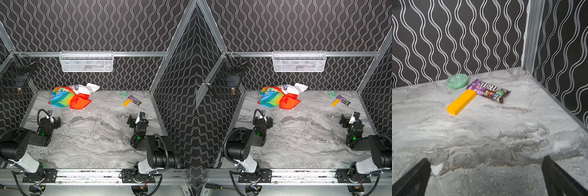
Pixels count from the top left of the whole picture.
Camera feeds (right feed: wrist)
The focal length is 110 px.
> How far is the purple candy packet near [489, 89] displaced sideways from the gripper fingers?
Right: 1.5cm.
> Looking at the image, is the yellow block near [461, 102] situated on the gripper's left or right?
Left.
> In the direction the fingers point, how far is the yellow block near [461, 102] ahead of the jaws?
About 20.7cm.
